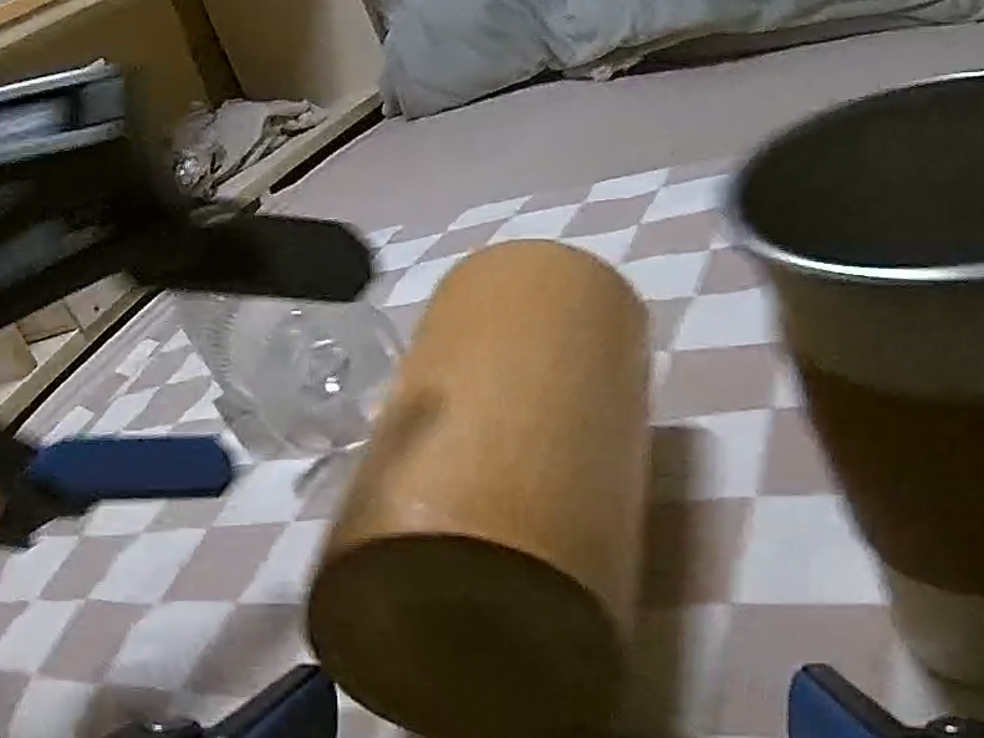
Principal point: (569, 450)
Q1. in camera coordinates (x right, y down, z forward), what is the position of the wooden cup? use centimetres.
A1. [-1.8, 2.5, 17.6]

